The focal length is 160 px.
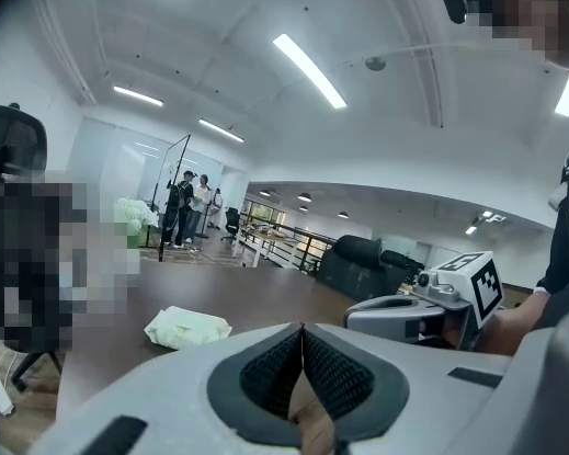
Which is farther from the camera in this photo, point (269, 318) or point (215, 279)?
point (215, 279)

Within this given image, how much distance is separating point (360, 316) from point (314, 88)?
375.0 cm

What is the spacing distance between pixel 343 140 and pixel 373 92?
1.173 m

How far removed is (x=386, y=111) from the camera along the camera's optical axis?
2364 millimetres

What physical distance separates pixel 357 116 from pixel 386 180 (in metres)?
1.543

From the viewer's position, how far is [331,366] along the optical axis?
0.065 m

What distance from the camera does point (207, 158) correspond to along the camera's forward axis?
15.722ft

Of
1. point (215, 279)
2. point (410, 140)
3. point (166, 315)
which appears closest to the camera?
point (166, 315)

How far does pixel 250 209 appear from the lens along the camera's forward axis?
5325mm

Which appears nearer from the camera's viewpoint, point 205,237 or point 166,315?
point 166,315

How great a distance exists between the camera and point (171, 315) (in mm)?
338

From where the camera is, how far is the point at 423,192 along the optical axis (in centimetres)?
201.8

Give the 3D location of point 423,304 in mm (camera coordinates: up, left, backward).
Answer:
(-85, -155, -137)

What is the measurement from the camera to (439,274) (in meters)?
0.151

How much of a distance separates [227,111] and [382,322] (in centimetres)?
533.4

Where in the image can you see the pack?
(185, 327)

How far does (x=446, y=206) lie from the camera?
3.051 meters

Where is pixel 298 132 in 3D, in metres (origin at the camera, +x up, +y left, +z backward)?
(2.633, -0.354, -4.243)
